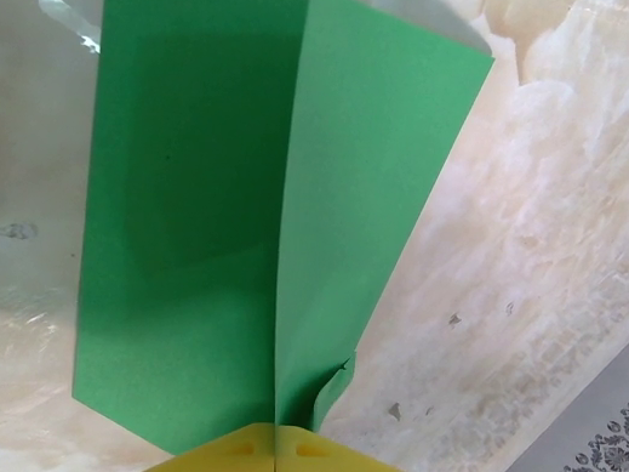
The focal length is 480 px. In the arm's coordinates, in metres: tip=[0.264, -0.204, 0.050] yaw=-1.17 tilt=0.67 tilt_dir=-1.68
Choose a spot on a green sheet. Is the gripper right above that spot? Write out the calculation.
Green sheet: pixel (244, 245)
Where the gripper would land: (193, 335)
Error right in the picture ≈ 0.015 m
Error up in the picture ≈ 0.021 m
Picture right, in the arm's axes = (cos(yaw), sin(yaw)) = (cos(-1.17), sin(-1.17)) = (0.390, -0.921)
Picture up, in the arm's axes = (-sin(yaw), cos(yaw)) = (0.921, 0.390)
Move = error right * picture right + error up * picture up = 0.015 * (0.390, -0.921) + 0.021 * (0.921, 0.390) = (0.025, -0.006) m
New position = tip + move = (0.264, -0.204) + (0.025, -0.006) = (0.289, -0.210) m
Distance to move = sqrt(0.025^2 + (-0.006)^2) = 0.026 m
Lined up (within 0.02 m)? 0.026 >= 0.02, so no
